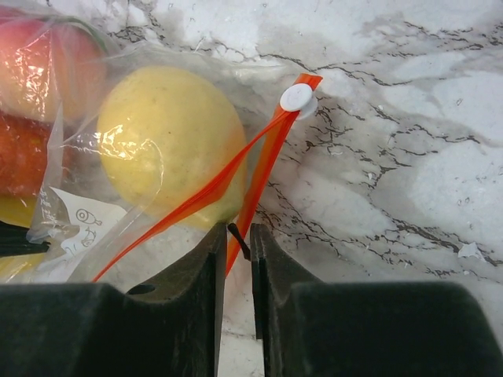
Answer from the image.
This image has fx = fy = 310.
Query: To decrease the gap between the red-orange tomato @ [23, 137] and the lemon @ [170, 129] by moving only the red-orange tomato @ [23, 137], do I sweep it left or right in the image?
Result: right
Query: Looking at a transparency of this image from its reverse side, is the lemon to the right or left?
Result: right
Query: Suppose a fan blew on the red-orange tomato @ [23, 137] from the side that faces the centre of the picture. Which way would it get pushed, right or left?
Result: left
